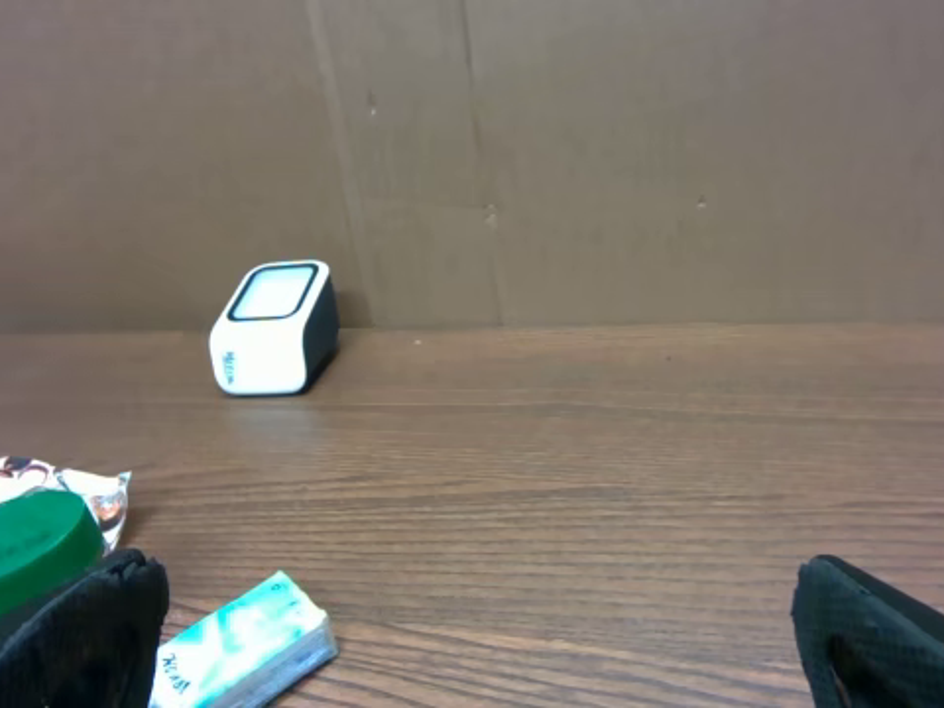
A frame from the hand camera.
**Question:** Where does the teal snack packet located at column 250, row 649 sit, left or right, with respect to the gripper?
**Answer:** Left

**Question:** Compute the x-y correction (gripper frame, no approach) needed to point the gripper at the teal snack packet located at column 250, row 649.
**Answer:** 0.110 meters left / 0.171 meters down

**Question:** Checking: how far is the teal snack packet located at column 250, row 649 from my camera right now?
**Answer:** 0.287 meters

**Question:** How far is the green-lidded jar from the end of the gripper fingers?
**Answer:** 0.284 meters

